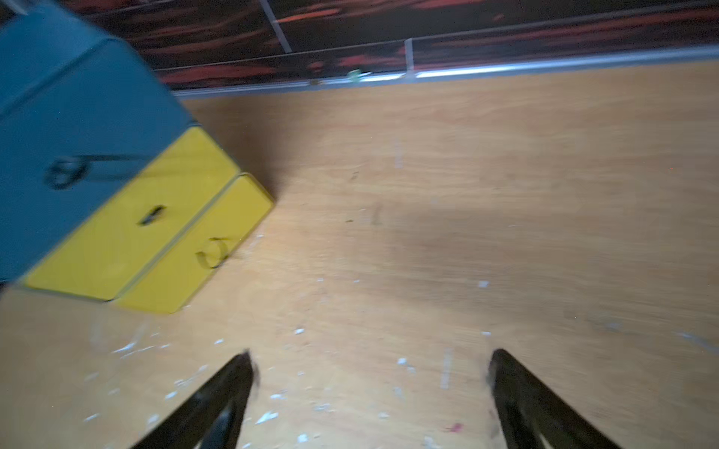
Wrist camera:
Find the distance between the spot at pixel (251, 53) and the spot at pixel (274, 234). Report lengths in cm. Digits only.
36.7

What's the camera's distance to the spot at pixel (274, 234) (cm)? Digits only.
35.4

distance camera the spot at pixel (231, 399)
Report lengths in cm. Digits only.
8.7

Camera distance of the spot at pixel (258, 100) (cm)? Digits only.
51.3

